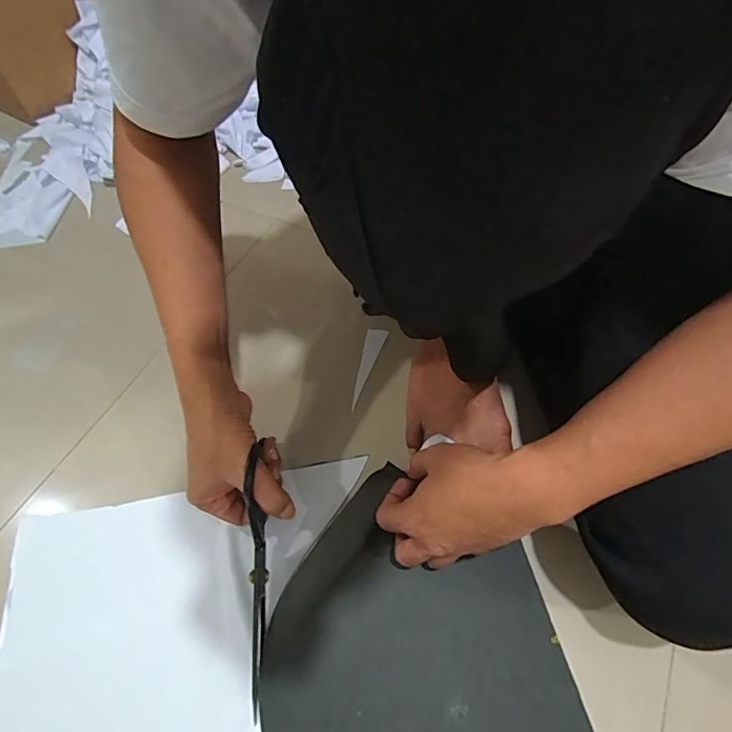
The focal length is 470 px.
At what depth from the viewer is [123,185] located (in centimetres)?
40.3

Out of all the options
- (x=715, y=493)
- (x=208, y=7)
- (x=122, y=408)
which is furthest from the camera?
(x=122, y=408)

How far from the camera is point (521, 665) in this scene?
397mm

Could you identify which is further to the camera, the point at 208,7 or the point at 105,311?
the point at 105,311

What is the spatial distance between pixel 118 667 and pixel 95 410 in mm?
267

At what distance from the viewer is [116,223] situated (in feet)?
2.283

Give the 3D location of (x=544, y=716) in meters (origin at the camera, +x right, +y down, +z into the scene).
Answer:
(0.142, 0.279, 0.376)

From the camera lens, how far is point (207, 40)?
11.78 inches

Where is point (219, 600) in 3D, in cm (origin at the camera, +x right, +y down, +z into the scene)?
(-13.2, 21.2, 42.8)

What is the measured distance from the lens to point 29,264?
0.672m

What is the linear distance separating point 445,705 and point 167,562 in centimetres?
27.6

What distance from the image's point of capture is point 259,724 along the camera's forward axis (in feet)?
1.216

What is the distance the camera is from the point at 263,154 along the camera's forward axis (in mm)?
793

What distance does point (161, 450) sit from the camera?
0.509m

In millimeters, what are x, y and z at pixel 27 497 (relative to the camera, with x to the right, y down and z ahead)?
(-346, 134, 484)

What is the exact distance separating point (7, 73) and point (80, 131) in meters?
0.157

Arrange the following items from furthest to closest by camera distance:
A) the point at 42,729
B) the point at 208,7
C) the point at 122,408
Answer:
1. the point at 122,408
2. the point at 42,729
3. the point at 208,7

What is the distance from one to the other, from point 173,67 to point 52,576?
17.43 inches

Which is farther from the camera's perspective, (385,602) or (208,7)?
(385,602)

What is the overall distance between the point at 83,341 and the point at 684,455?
63.3 centimetres

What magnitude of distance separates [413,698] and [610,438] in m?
0.274

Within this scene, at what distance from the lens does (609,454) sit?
292 mm

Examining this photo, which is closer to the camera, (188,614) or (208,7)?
(208,7)
